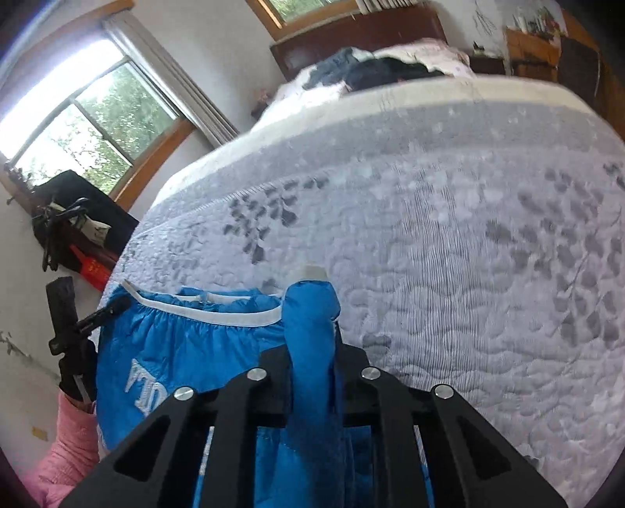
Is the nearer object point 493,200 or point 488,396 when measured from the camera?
point 488,396

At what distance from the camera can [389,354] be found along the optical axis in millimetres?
172

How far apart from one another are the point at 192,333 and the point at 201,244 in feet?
0.667

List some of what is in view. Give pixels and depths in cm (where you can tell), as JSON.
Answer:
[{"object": "bed", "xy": [429, 234], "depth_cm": 20.5}, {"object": "window", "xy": [97, 117]}, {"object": "dark bag", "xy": [78, 218]}]

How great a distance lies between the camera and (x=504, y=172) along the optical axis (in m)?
0.189

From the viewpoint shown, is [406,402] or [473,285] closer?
[406,402]

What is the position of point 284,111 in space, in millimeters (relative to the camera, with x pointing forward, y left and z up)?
(1603, 226, 1224)

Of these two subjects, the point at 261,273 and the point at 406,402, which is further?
the point at 261,273

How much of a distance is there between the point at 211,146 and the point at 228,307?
2.231m

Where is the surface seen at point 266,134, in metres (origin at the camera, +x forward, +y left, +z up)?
(0.555, 0.122, 0.348)

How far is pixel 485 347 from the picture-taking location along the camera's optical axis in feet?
0.446

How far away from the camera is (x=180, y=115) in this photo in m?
1.656

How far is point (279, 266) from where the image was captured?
27.2 centimetres

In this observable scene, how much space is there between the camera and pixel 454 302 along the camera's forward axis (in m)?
0.165

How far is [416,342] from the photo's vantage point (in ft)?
0.540

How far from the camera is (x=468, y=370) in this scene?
5.31 inches

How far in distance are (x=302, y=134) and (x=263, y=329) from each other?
39.8 cm

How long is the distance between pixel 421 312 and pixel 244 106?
2.951 m
